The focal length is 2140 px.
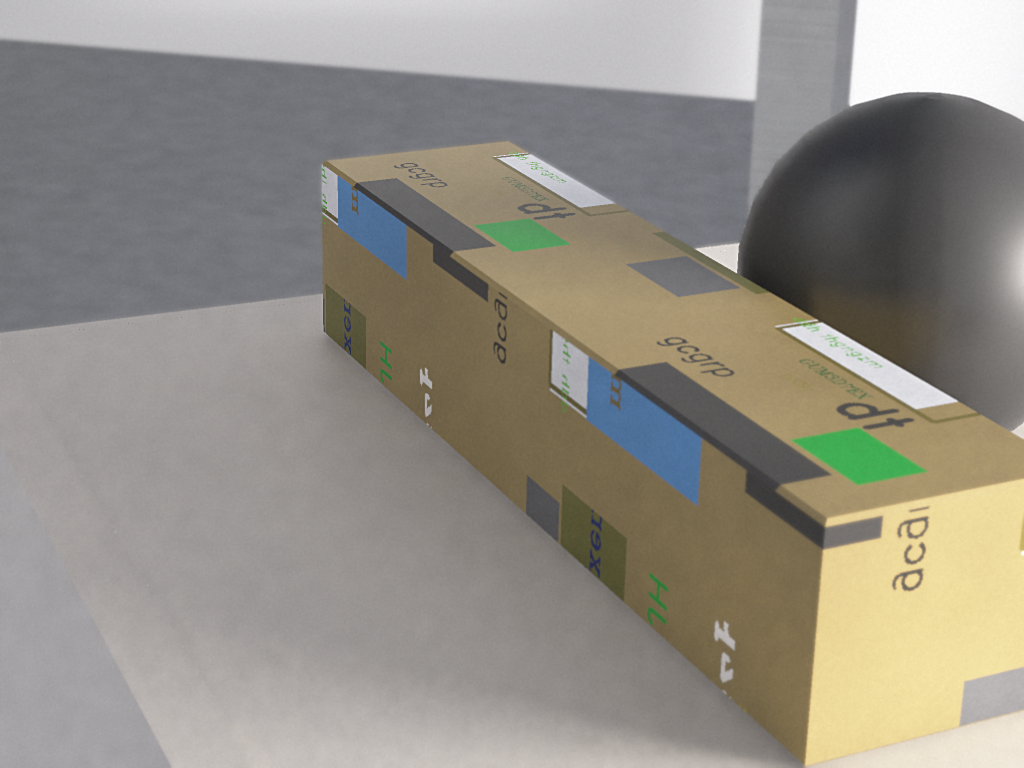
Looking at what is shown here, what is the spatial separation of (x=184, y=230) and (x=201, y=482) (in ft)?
12.331

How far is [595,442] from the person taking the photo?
342mm

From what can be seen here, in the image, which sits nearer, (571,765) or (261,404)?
(571,765)

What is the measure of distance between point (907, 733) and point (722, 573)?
0.035 m

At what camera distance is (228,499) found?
1.234 ft

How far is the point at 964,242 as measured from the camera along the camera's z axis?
362mm

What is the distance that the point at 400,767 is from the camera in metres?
0.296

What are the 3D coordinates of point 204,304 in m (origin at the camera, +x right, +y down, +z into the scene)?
(-0.533, -0.138, 3.701)

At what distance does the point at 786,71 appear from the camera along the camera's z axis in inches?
144.53

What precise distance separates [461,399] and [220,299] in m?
3.377

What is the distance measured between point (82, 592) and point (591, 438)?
0.279 ft

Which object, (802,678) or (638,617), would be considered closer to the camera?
(802,678)

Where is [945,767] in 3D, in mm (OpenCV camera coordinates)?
(61, 54, 299)

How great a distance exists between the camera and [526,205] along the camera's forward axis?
0.413 metres

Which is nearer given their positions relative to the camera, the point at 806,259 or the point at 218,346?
the point at 806,259

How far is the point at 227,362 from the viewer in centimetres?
43.7

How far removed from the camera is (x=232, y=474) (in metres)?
0.386
